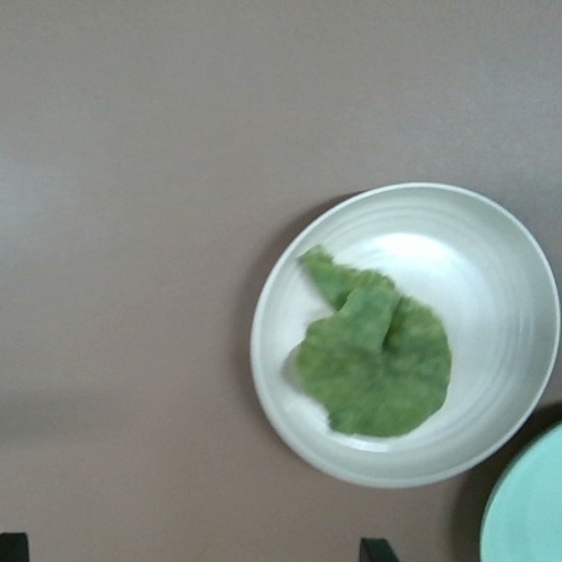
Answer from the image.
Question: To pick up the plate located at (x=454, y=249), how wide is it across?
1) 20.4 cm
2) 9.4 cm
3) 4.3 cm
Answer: 1

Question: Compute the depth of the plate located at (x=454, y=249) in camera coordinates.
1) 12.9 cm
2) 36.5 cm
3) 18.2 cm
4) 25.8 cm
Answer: 2

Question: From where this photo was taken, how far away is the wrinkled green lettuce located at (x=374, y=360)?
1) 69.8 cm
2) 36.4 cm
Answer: 2

